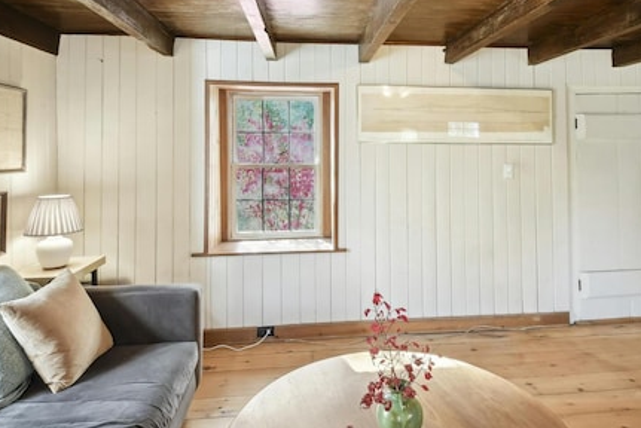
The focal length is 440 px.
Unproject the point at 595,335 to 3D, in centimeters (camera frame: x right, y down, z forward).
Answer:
(208, 91, 326)

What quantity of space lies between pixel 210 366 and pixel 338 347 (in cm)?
86

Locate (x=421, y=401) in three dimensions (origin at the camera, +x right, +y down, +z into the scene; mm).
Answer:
(365, 662, 1611)

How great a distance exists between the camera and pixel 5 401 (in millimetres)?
1771

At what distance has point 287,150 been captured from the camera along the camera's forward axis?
11.6ft

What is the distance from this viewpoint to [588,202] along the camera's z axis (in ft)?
11.1

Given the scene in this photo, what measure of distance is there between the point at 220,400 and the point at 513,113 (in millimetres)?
2817

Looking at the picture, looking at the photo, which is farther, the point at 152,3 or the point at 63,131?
the point at 63,131

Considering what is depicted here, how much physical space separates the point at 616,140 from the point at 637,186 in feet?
1.36

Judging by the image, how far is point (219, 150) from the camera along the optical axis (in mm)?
3502

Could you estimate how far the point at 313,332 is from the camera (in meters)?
3.39

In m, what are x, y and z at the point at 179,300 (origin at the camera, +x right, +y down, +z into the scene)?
(-0.71, 0.43, 2.39)

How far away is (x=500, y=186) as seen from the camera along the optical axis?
132 inches

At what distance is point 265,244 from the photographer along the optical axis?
3.51m

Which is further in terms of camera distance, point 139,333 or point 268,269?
point 268,269

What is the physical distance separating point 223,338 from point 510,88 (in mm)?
2866

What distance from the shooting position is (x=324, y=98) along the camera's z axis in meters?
3.50

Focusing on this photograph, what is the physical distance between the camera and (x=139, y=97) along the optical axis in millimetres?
3202

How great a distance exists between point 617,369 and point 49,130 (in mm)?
4011

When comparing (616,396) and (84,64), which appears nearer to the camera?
(616,396)

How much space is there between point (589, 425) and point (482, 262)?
139 cm
